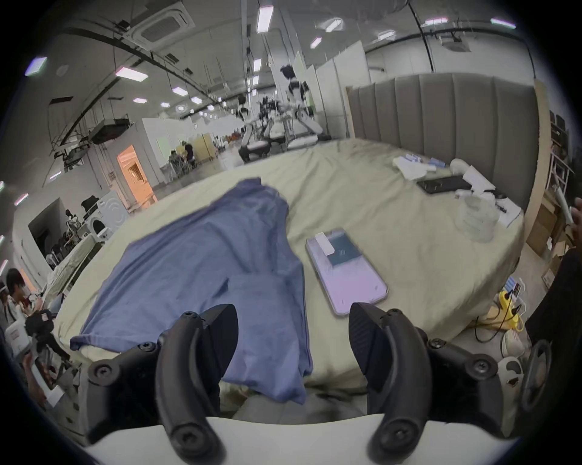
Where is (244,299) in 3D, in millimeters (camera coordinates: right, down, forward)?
(-57, 82, 196)

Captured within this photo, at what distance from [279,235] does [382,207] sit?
22.2 cm

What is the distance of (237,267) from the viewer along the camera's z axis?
0.913 feet

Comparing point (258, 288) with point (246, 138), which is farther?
point (246, 138)

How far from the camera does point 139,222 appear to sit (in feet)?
2.478

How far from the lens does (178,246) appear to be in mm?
387

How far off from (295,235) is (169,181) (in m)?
7.863

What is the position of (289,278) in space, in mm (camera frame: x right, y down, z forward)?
(-3, 60, 222)

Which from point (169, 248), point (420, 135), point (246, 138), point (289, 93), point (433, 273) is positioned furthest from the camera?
point (246, 138)

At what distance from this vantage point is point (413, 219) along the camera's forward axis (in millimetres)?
270

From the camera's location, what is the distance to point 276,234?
326 millimetres

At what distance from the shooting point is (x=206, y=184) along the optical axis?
914mm

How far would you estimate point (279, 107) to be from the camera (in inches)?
78.61

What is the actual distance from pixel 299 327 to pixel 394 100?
922 millimetres

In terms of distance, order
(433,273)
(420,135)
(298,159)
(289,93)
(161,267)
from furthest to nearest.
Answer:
(289,93) > (298,159) > (420,135) > (161,267) > (433,273)

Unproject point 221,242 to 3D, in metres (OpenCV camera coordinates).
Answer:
(-0.147, 0.020, 0.347)

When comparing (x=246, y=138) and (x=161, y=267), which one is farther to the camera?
(x=246, y=138)

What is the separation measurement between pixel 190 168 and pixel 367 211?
7749 millimetres

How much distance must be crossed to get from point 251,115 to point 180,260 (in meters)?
3.920

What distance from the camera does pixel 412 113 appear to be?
484 mm

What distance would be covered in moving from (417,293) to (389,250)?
0.272 feet

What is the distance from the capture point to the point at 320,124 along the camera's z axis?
13.305 ft

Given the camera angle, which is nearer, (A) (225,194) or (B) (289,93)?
(A) (225,194)
